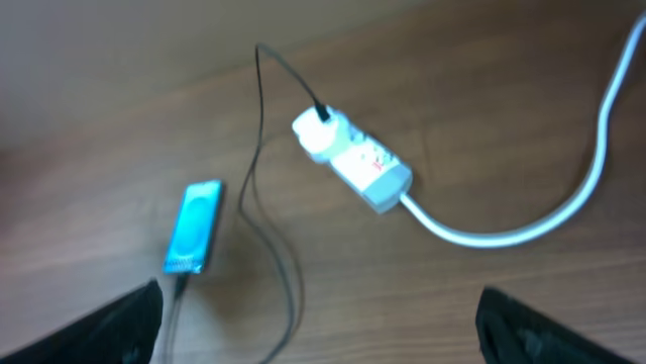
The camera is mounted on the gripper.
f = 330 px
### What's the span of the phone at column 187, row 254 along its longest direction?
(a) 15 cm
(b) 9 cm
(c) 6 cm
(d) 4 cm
(a)

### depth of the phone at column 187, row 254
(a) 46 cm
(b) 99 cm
(a)

